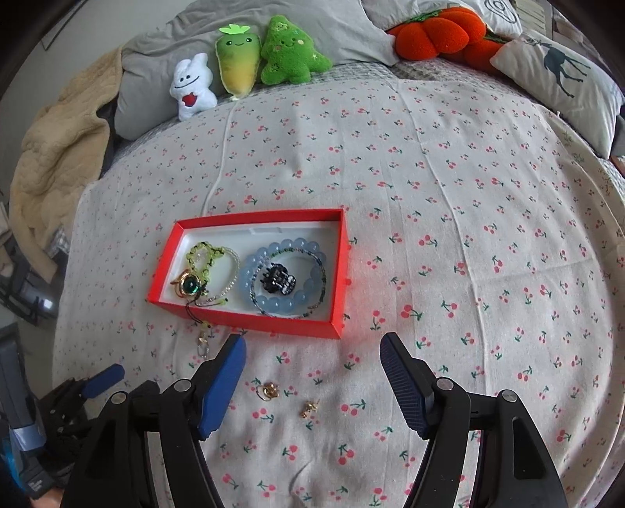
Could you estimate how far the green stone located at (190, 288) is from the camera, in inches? 7.4 in.
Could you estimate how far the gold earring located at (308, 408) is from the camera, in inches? 6.8 in.
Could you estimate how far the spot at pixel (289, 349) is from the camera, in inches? 7.8 in.
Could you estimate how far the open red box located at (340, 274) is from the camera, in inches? 6.9 in.
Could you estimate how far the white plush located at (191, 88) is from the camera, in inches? 15.6 in.
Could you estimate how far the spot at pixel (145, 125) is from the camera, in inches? 20.4 in.
